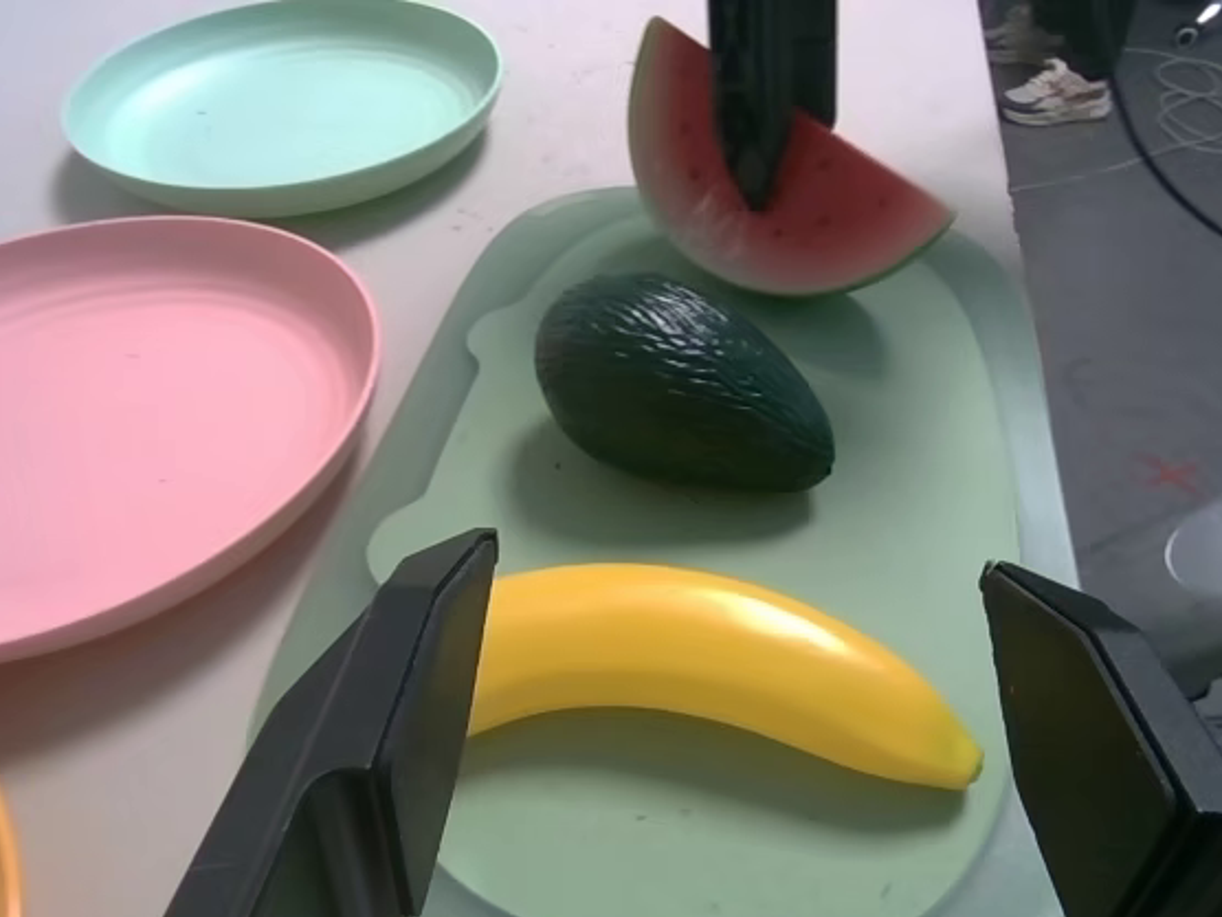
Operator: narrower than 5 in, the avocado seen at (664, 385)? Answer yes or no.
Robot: Yes.
